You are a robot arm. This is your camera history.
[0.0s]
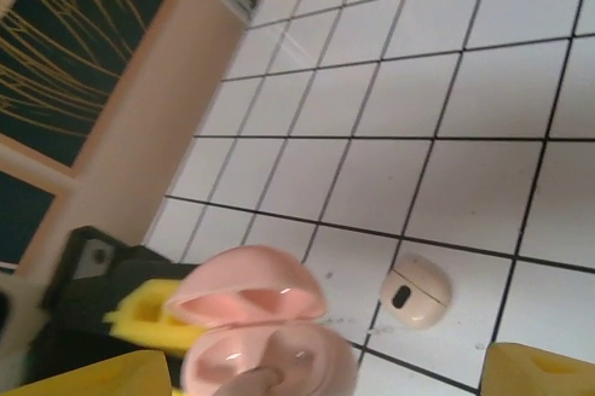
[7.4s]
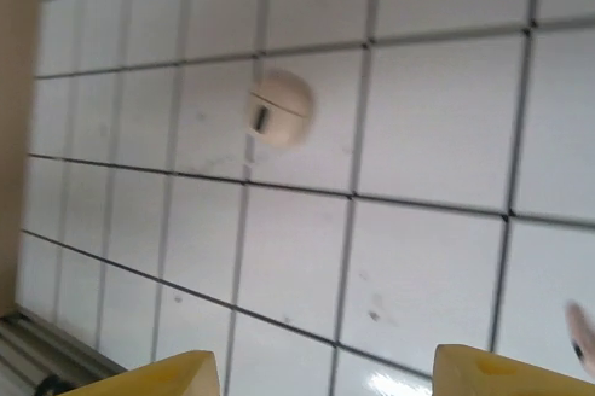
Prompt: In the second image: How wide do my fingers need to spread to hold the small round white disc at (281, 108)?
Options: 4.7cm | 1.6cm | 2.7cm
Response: 4.7cm

